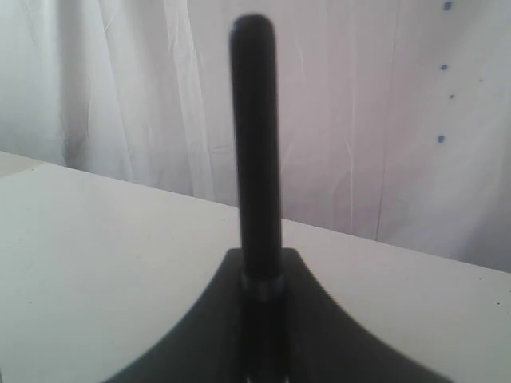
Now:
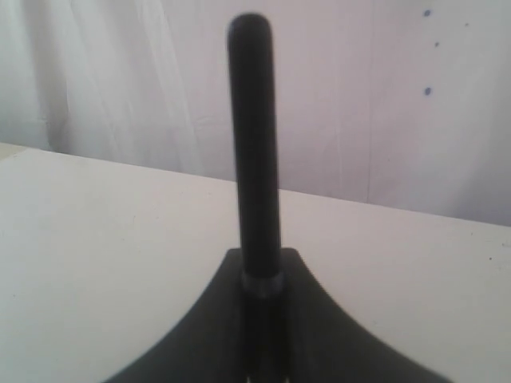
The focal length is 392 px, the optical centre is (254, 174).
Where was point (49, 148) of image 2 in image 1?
[65, 164]
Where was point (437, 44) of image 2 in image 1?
[452, 96]
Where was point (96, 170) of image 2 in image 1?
[111, 188]
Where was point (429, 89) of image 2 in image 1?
[442, 137]
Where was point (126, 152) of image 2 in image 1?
[140, 173]
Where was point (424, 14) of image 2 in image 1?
[440, 68]
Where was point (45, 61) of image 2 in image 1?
[73, 81]
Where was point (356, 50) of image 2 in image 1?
[374, 96]
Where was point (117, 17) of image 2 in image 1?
[149, 47]
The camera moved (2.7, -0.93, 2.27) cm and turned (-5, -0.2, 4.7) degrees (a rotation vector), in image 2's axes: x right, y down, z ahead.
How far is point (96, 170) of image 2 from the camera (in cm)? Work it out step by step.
Match in image 1: (111, 188)
Lens distortion: small
Without the rotation = (111, 188) rotated by (5, 0.2, -4.7) degrees = (113, 165)
Parallax in x = 113 - 96 = 17 px
Pixels from centre = 113 - 254 = -141 px
Depth = (focal length * move right - pixels from centre * move ahead) / parallax = (392 * 2.7 - (-141) * 2.27) / 17 = (1058.4 - (-320.07)) / 17 = 1378.47 / 17 = 81.1 cm
